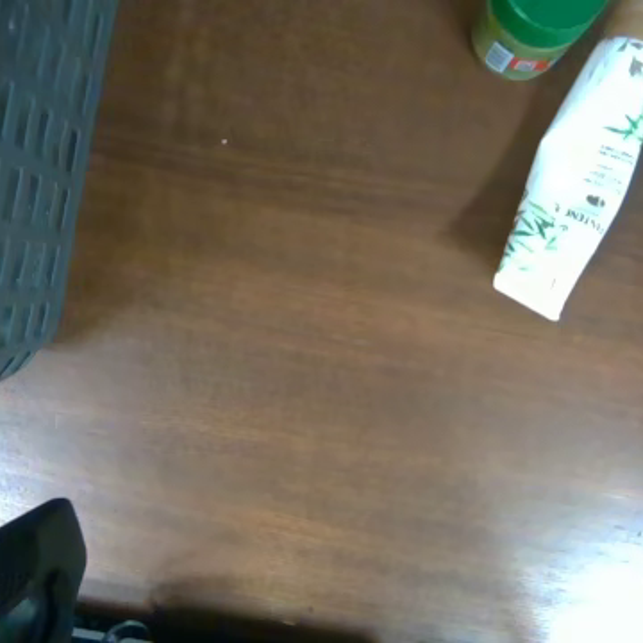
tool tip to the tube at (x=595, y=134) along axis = 33 centimeters
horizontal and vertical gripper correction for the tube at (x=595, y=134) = right: 15 centimeters / up: 2 centimeters
